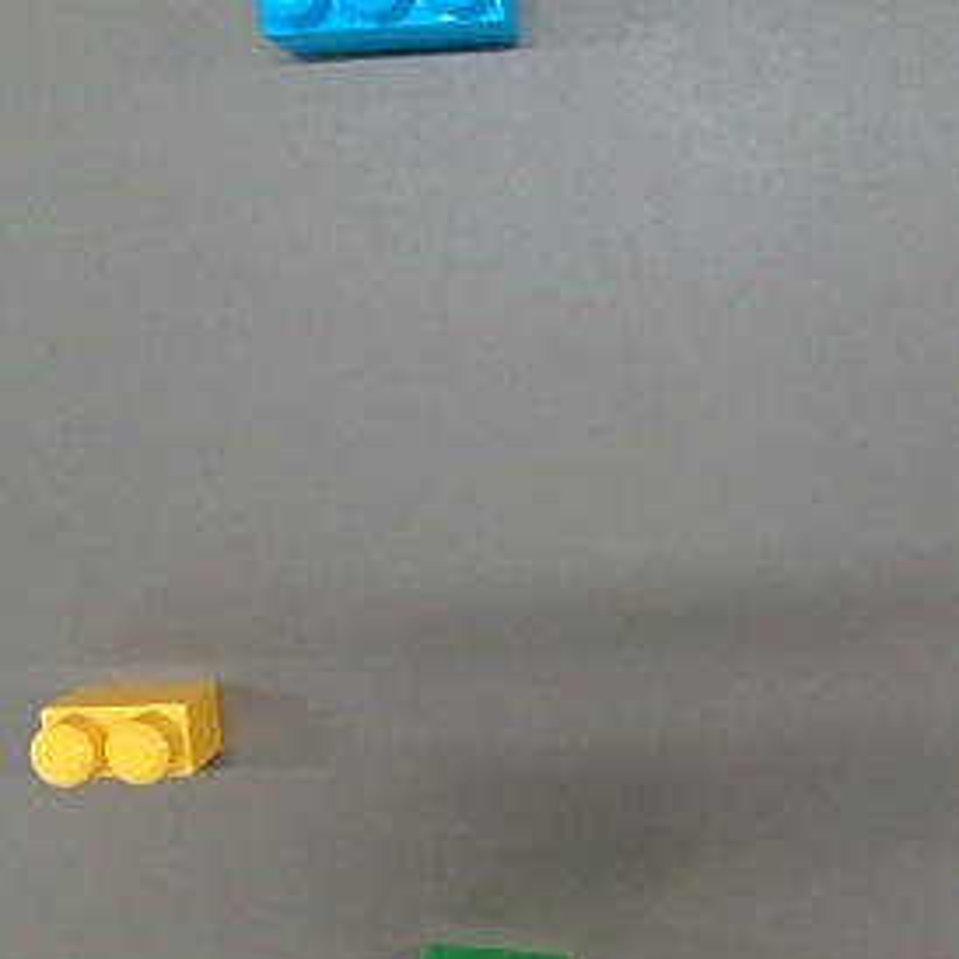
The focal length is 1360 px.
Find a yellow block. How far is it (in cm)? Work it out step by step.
Pixel: (145, 733)
Edge pixels: (36, 735), (222, 735)
Apparent span = 222 - 36 = 186 px
Real span ≈ 7.3 cm
Depth = focal length * real span / apparent span = 1360 * 7.3 / 186 = 53.4 cm
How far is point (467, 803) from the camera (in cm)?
59.5
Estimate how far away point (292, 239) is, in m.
0.56
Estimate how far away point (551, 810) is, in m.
0.59
